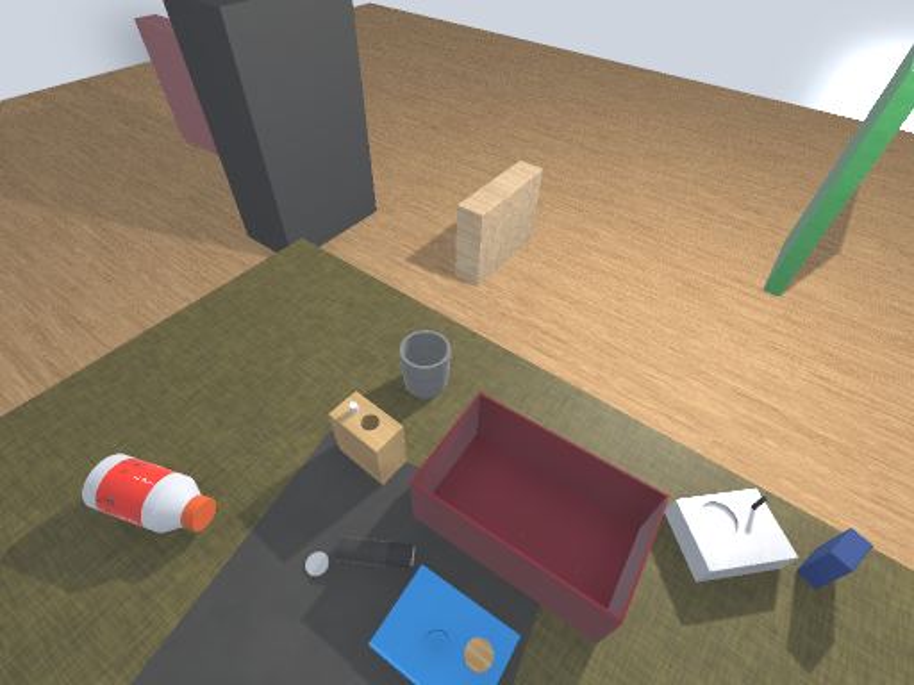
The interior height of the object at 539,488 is 3.0 inches.
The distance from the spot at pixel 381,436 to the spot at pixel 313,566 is 5.2 inches.
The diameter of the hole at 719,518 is 1.3 inches.
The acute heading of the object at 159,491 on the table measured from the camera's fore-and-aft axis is 74 degrees.
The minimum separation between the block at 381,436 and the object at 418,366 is 2.6 inches.
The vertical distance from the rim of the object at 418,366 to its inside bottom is 2.2 inches.
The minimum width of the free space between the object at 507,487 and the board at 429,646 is 1.3 inches.
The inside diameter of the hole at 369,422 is 0.7 inches.
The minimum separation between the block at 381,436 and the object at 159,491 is 4.9 inches.
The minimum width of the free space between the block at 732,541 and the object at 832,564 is 0.5 inches.
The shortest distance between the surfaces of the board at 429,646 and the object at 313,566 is 2.9 inches.
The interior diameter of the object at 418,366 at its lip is 2.0 inches.
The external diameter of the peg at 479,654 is 0.9 inches.
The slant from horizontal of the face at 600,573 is 0 degrees.
